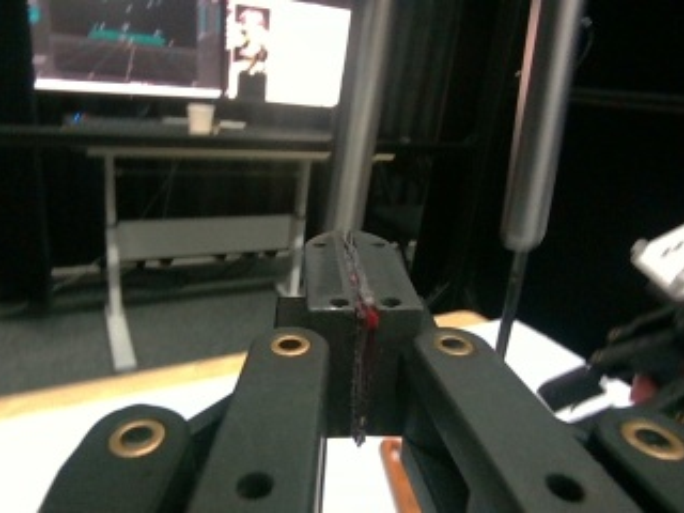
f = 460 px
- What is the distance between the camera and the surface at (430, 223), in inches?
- 67.5 in
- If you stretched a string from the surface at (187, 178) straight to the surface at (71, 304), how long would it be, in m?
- 0.702 m
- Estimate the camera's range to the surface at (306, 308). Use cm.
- 8.3 cm
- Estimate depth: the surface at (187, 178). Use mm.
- 1799 mm
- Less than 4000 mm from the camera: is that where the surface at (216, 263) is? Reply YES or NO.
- YES
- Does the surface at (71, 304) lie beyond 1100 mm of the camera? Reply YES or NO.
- YES
